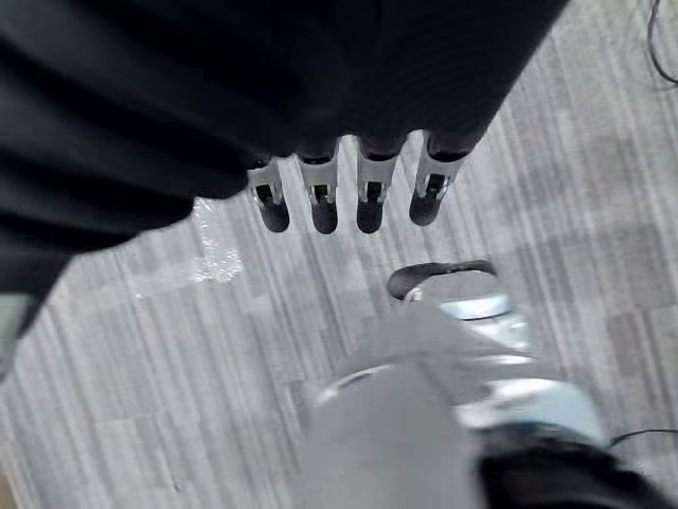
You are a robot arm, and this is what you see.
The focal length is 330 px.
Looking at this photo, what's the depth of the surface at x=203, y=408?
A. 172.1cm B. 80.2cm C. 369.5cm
B
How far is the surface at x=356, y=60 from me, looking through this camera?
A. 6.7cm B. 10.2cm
A
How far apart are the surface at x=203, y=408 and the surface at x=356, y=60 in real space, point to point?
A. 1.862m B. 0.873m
B
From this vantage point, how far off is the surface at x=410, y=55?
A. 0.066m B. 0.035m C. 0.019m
A
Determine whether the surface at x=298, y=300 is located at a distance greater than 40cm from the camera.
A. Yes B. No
A
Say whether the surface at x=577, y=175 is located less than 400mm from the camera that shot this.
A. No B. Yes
A
